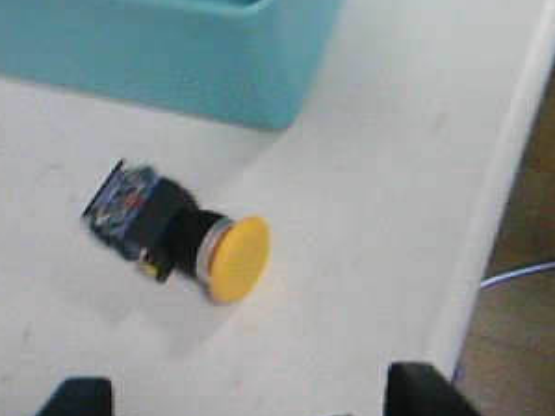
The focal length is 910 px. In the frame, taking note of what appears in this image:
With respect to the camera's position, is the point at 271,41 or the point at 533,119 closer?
the point at 271,41

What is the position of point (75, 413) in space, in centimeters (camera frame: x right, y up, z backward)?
(-2.0, -2.0, -9.3)

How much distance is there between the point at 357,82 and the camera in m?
0.421

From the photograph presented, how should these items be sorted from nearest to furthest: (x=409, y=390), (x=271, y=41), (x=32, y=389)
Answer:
(x=409, y=390), (x=271, y=41), (x=32, y=389)

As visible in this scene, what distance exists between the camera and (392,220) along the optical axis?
0.391 metres

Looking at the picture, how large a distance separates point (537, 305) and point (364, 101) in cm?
85.3

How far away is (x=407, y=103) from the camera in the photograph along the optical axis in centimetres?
41.2

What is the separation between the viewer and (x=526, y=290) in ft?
3.965

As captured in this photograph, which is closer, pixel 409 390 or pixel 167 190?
pixel 409 390

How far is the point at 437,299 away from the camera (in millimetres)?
373

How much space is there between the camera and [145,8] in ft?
1.129

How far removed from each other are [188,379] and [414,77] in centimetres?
16.8

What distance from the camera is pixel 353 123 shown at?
0.413 metres

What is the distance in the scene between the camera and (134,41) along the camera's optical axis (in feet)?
1.231

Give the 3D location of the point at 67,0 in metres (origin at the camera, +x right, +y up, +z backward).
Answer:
(-0.084, 0.083, -0.358)

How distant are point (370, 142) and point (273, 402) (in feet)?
0.396

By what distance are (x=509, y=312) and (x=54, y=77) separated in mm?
884

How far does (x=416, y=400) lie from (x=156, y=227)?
0.282m

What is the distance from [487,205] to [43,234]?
20.1 centimetres

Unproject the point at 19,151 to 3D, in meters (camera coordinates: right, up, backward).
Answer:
(-0.126, 0.028, -0.445)

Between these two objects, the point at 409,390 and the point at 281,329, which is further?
the point at 281,329

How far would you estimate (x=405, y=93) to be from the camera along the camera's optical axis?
0.413 m

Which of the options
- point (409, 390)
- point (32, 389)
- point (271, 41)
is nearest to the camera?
point (409, 390)
